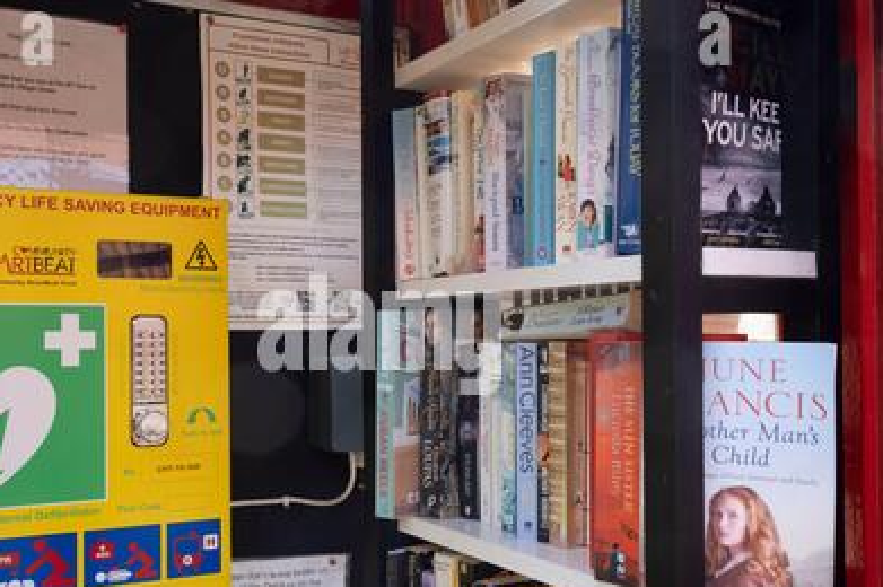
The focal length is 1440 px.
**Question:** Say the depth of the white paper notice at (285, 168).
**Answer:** 1.486m.

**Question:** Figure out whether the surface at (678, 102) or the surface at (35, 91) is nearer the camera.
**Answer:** The surface at (678, 102).

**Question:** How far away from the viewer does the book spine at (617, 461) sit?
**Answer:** 1.102m.

